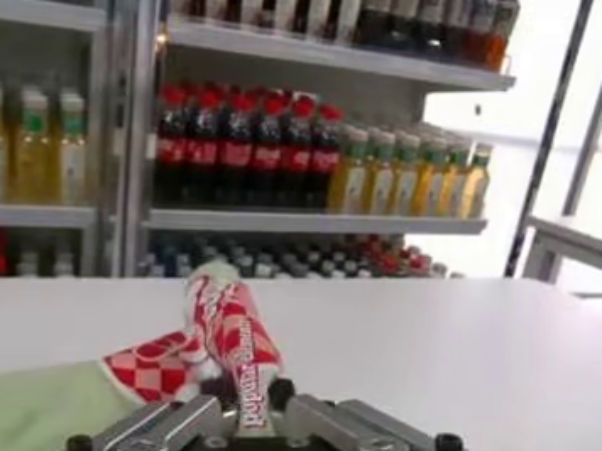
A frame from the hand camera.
Which has the larger distance to the camera, point 594,135 or point 222,225? point 594,135
How far is point 454,323 away from point 594,135? Use cm. Just the number. 217.3
Distance between point 306,269 and point 34,374 please
Use cm. Just the number. 101.7
Which one's further back, point 306,269 or point 501,215? point 501,215
